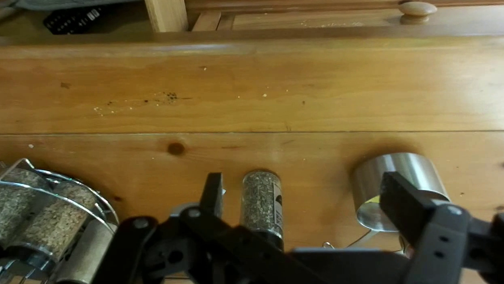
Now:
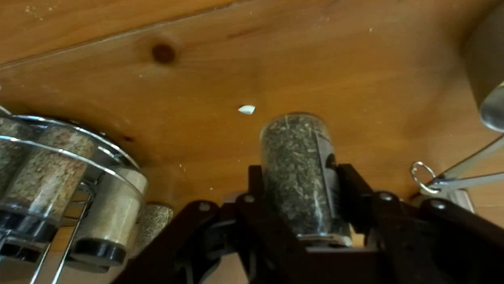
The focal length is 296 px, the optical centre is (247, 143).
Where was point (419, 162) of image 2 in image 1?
[327, 243]
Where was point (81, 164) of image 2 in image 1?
[83, 216]
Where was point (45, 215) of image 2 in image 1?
[50, 254]
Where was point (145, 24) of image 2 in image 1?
[172, 131]
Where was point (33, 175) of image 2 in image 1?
[49, 221]
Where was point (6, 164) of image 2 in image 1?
[23, 208]
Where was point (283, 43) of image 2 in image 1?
[254, 156]
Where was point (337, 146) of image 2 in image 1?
hidden
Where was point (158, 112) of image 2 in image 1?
[153, 183]
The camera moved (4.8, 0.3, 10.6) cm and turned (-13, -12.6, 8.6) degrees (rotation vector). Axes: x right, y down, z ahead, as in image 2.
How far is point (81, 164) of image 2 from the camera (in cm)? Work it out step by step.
In image 1: (83, 216)
Lens distortion: small
Corrected for the turn = (83, 216) rotated by (13, 12.6, -8.6) degrees = (170, 160)
Disparity in x = 170 − 81 = 89 px
Pixels from centre = 170 − 247 = -77 px
Depth = (focal length × move right − pixels from centre × move ahead) / disparity = (296 × 4.8 − (-77) × 10.6) / 89 = (1420.8 − (-816.2)) / 89 = 2237 / 89 = 25.1 cm
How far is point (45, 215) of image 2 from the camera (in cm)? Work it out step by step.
In image 1: (50, 254)
Lens distortion: small
Corrected for the turn = (50, 254) rotated by (13, 12.6, -8.6) degrees = (152, 194)
Disparity in x = 152 − 45 = 107 px
Pixels from centre = 152 − 247 = -95 px
Depth = (focal length × move right − pixels from centre × move ahead) / disparity = (296 × 4.8 − (-95) × 10.6) / 107 = (1420.8 − (-1007)) / 107 = 2427.8 / 107 = 22.7 cm
